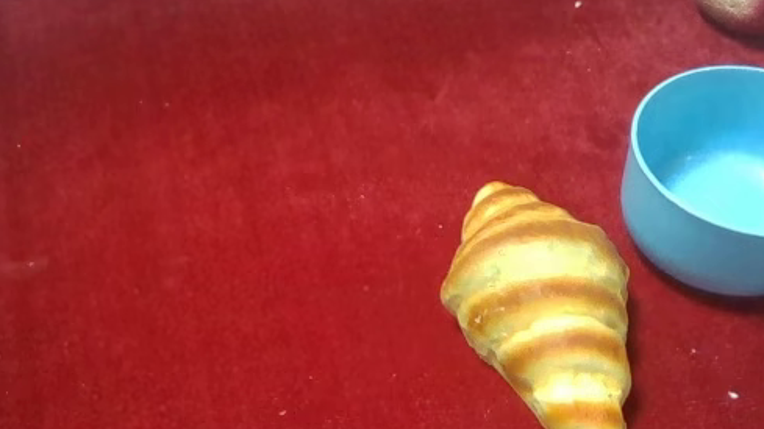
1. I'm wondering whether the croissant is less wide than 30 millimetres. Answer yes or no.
no
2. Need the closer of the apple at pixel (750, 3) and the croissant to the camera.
croissant
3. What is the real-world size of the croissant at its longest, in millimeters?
108
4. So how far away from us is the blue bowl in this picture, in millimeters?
462
